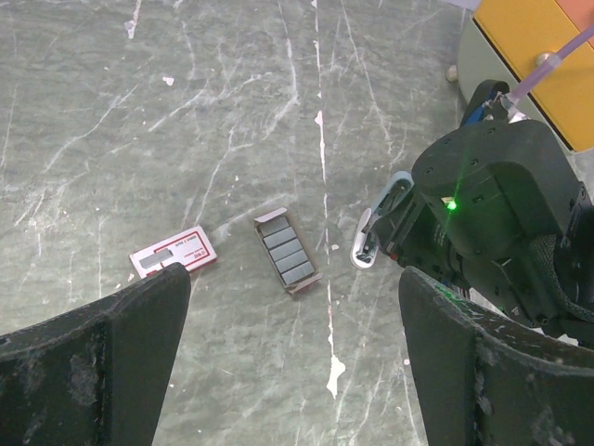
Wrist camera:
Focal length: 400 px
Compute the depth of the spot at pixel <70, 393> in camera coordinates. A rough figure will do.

approximately 8 cm

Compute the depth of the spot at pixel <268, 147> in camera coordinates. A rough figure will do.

approximately 46 cm

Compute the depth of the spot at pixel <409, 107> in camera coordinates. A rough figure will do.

approximately 55 cm

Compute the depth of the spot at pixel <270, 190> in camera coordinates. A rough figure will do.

approximately 44 cm

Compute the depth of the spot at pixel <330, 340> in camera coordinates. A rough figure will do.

approximately 40 cm

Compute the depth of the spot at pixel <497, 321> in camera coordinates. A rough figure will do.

approximately 9 cm

